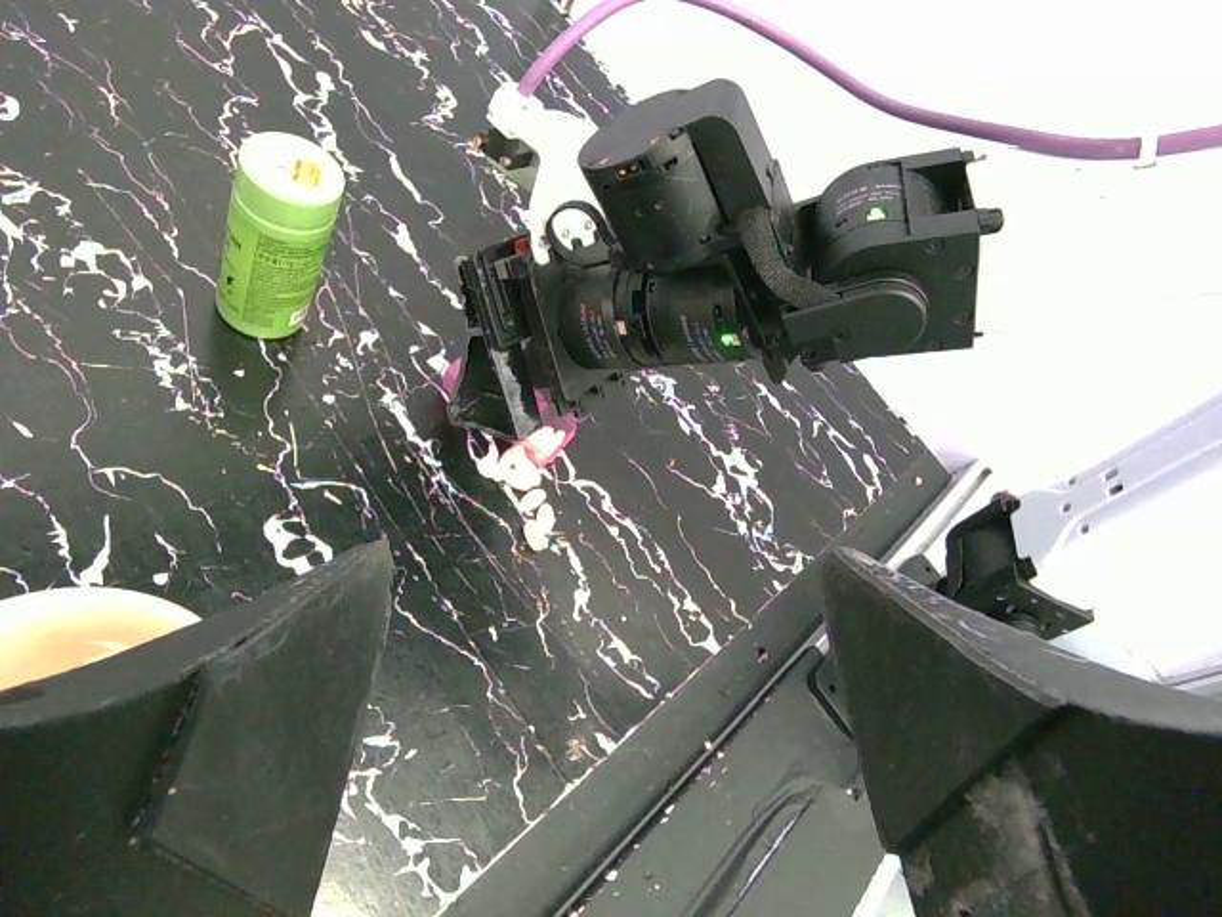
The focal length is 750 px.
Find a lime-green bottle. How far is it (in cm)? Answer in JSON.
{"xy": [287, 195], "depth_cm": 35.3}
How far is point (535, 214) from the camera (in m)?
0.37
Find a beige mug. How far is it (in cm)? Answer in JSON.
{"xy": [58, 631], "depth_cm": 20.1}
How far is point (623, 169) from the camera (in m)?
0.29
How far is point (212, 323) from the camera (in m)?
0.42
